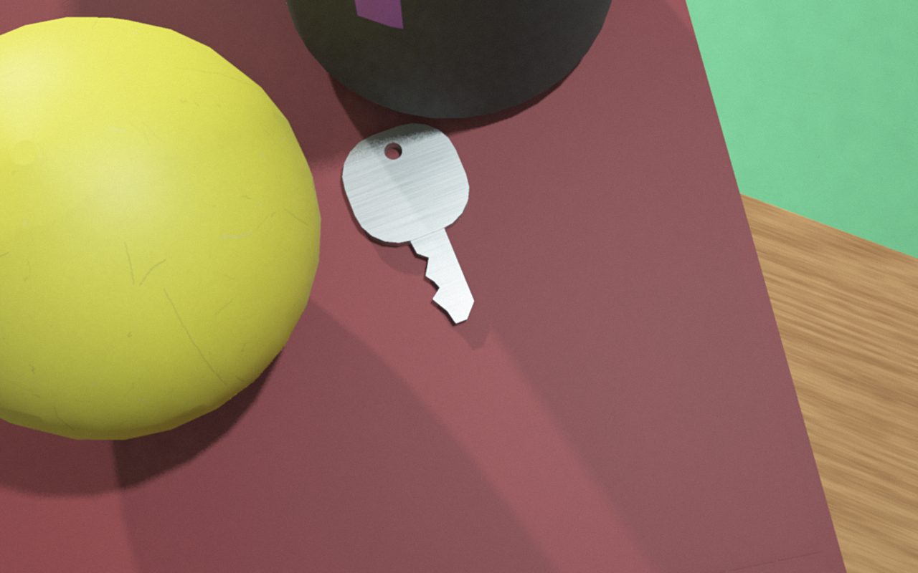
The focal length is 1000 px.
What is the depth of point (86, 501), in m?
0.200
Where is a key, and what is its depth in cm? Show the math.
Position in the image: (413, 202)
Opposite edges: (385, 131), (459, 323)
Apparent size = sqrt((459 - 385)**2 + (323 - 131)**2) = 206 px
Actual size ~ 4.5 cm
Distance = focal length * actual size / apparent size = 1000 * 4.5 / 206 = 21.8 cm
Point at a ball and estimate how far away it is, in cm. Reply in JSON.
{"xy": [141, 229], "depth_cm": 14.3}
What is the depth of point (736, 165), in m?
1.653
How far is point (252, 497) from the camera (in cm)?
20.0
